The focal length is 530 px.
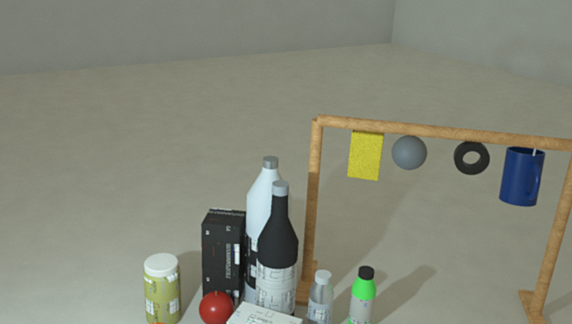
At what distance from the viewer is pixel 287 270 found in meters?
0.949

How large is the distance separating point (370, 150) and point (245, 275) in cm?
36.1

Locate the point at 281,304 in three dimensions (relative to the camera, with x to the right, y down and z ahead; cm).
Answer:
(-0.9, 26.2, 97.2)

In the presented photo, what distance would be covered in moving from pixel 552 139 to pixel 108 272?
940 mm

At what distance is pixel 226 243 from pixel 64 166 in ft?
2.915

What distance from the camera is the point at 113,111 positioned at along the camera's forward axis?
2.207m

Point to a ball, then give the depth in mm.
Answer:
[409,152], 968 mm

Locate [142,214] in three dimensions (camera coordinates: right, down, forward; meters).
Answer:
(-0.384, 0.140, 1.408)

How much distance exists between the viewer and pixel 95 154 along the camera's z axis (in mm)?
1767

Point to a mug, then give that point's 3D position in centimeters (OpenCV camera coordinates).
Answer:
(521, 176), at (43.8, 2.7, 97.4)

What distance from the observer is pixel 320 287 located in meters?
0.970

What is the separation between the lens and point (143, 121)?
210.1cm

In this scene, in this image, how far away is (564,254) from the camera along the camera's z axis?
1318 mm

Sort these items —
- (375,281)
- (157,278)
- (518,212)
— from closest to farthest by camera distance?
1. (157,278)
2. (375,281)
3. (518,212)

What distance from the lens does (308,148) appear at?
191.5 cm

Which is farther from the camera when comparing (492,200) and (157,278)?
(492,200)

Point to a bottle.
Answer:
(363, 299)

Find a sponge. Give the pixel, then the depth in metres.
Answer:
[365, 154], 1.017 metres

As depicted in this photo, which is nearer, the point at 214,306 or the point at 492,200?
the point at 214,306

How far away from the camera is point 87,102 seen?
229.7cm

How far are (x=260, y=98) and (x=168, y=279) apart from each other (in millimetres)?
1610
